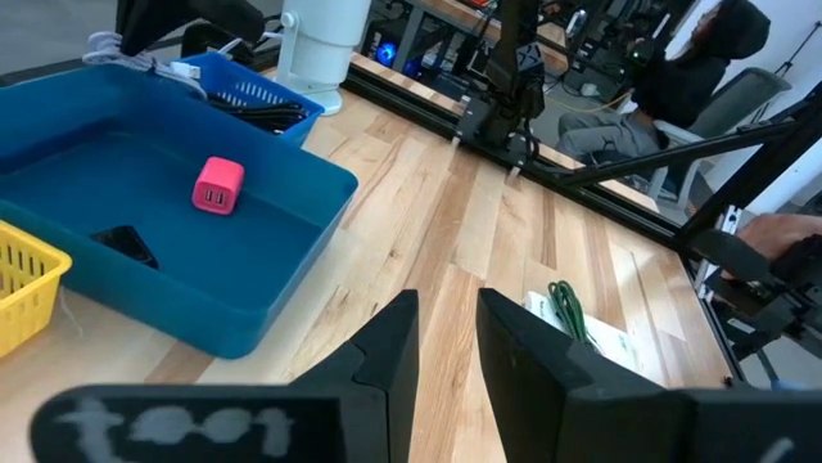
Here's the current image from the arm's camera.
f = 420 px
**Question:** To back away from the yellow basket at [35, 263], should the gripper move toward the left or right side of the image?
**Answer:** right

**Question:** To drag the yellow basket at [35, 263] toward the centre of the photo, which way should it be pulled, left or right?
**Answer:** right

